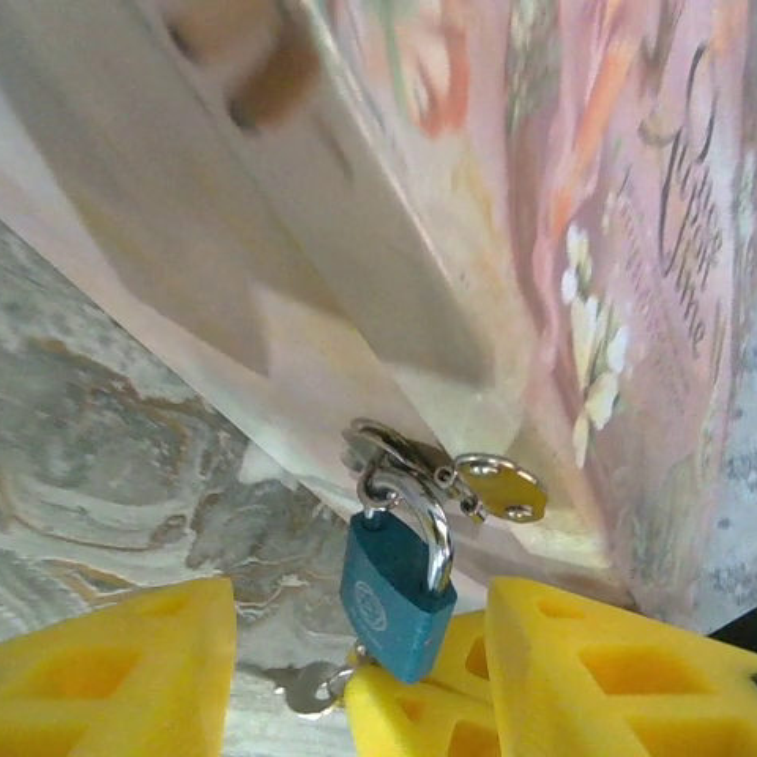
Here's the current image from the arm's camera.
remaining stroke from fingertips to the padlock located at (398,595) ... 0.012 m
